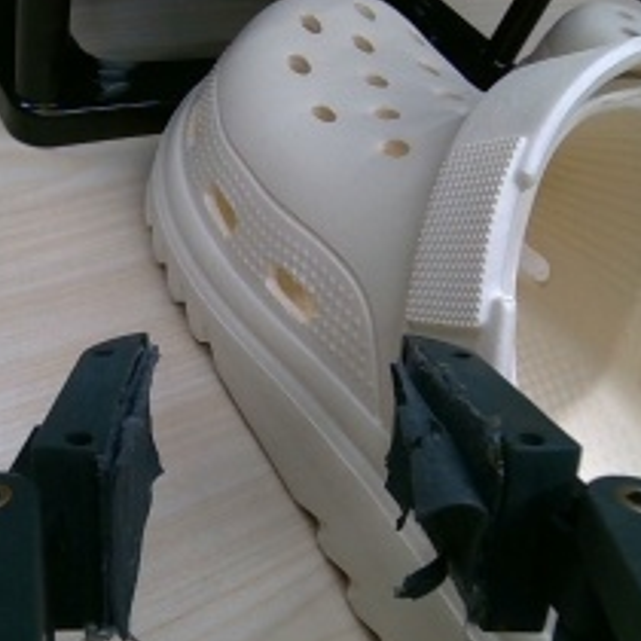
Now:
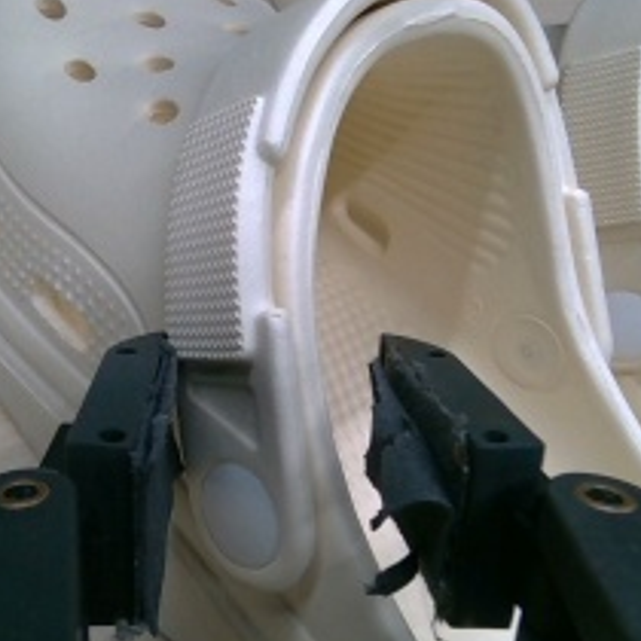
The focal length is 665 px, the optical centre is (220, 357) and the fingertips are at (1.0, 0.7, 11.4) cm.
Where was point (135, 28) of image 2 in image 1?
[365, 86]
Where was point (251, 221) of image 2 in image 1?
[501, 229]
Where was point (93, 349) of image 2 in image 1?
[315, 322]
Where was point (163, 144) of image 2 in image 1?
[398, 173]
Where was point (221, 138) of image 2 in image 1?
[482, 165]
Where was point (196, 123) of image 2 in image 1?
[456, 153]
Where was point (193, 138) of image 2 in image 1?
[453, 164]
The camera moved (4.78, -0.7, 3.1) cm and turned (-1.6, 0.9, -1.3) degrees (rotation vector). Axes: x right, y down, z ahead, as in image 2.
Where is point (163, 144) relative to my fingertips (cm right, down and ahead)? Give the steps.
In image 1: (398, 173)
Lens distortion: small
With the camera's turn undone = (398, 173) rotated by (1.6, -0.9, 1.3) degrees = (393, 158)
Disparity in x = 393 − 163 = 230 px
Pixels from centre = 393 − 220 = 173 px
Depth = (focal length × move right − pixels from centre × move ahead) ÷ disparity = (665 × 4.78 − 173 × 3.1) ÷ 230 = (3178.7 − 536.3) ÷ 230 = 2642.4 ÷ 230 = 11.5 cm
Right of the camera = (x − centre x) × depth ÷ focal length = (163 − 220) × 11.5 ÷ 665 = -1.0 cm
Down from the camera = (y − centre y) × depth ÷ focal length = (144 − 357) × 11.5 ÷ 665 = -3.7 cm
From the fingertips = (right, down, depth) − fingertips = (-1.0, -3.7, 11.5) − (1.0, 0.7, 11.4) = (-2.0, -4.4, 0.1) cm
Between the fingers? no
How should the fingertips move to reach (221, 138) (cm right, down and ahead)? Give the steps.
In image 1: (482, 165)
Lens distortion: small
With the camera's turn undone = (482, 165) rotated by (1.6, -0.9, 1.3) degrees = (477, 152)
Disparity in x = 477 − 221 = 256 px
Pixels from centre = 477 − 220 = 257 px
Depth = (focal length × move right − pixels from centre × move ahead) ÷ disparity = (665 × 4.78 − 257 × 3.1) ÷ 256 = (3178.7 − 796.7) ÷ 256 = 2382 ÷ 256 = 9.3 cm
Right of the camera = (x − centre x) × depth ÷ focal length = (221 − 220) × 9.3 ÷ 665 = 0.0 cm
Down from the camera = (y − centre y) × depth ÷ focal length = (138 − 357) × 9.3 ÷ 665 = -3.1 cm
From the fingertips = (right, down, depth) − fingertips = (0.0, -3.1, 9.3) − (1.0, 0.7, 11.4) = (-1.0, -3.8, -2.1) cm
Between the fingers? no
